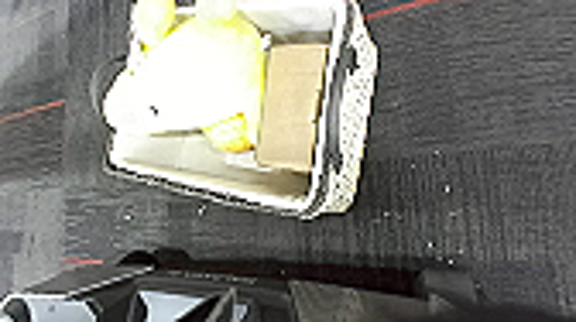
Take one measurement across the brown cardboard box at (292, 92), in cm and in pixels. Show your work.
Physical span ≈ 15.8 cm
Edges: (283, 165), (299, 46)
Span in pixels = √((299 - 283)² + (165 - 46)²) = 120 px
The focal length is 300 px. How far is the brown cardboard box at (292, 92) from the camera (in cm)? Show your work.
Distance from the camera = focal length × physical span / span in pixels = 300 × 15.8 / 120 = 39.5 cm
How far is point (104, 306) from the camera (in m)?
0.372
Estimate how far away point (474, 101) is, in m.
0.437
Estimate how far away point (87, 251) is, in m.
0.773
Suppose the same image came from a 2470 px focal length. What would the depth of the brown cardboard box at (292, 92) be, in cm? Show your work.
Distance from the camera = focal length × physical span / span in pixels = 2470 × 15.8 / 120 = 325.2 cm
